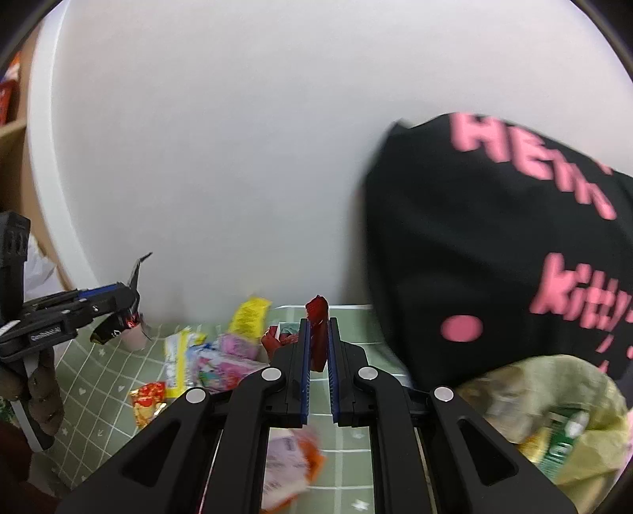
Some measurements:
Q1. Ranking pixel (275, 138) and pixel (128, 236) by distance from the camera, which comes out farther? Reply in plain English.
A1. Pixel (128, 236), I'd say.

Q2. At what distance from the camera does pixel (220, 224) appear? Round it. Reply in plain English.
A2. It's roughly 29 cm from the lens.

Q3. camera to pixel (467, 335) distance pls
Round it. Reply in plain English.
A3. Roughly 20 cm from the viewpoint.

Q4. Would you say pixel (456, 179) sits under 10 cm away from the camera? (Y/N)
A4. N

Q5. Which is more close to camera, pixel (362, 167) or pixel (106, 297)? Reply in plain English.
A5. Pixel (106, 297) is the nearer one.

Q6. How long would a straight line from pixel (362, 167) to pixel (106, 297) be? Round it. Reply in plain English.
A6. I'd say 28 cm.

